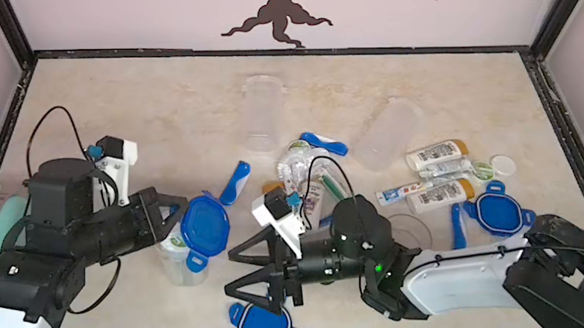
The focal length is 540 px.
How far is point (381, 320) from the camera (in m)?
0.678
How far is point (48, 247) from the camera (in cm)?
56.6
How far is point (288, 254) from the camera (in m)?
0.716
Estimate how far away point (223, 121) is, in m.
1.124
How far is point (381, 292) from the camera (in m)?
0.683
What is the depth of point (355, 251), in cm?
68.2
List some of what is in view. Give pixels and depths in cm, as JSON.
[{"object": "white toothpaste tube", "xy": [384, 197], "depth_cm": 99.6}]
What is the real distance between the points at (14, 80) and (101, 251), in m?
0.776
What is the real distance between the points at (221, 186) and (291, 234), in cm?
31.3
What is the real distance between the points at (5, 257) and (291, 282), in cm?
34.2
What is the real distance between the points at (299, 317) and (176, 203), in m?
0.301
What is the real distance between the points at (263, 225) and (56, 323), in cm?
27.8
